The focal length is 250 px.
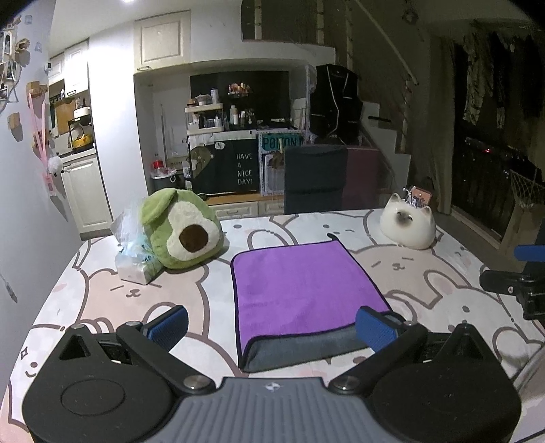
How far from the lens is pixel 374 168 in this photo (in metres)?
2.066

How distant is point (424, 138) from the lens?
2.560 metres

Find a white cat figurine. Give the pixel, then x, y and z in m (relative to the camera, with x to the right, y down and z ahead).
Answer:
[407,224], at (0.370, -0.065, 0.619)

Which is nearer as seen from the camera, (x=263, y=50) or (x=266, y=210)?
(x=263, y=50)

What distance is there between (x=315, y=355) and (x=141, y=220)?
45.2cm

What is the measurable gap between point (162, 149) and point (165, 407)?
2.653m

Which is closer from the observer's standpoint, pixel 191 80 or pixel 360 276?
pixel 360 276

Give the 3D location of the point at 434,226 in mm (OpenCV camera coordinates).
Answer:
(463, -63, 613)

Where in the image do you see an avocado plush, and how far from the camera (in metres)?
(181,234), 0.541 metres

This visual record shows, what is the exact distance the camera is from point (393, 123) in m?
2.085

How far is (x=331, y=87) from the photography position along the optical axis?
70.35 inches

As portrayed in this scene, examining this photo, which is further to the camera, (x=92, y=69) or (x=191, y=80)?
(x=191, y=80)

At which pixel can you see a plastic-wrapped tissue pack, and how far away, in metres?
[135, 262], 0.499 metres

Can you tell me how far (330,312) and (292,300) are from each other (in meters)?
0.078

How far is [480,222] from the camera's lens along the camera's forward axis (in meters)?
2.196

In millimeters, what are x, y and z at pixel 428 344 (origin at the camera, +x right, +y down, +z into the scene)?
(63, 38, 83)

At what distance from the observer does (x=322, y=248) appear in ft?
2.079

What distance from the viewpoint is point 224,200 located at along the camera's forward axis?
227.8 cm

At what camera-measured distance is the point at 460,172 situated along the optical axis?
2.381 meters

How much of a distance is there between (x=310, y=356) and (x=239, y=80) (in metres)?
2.459
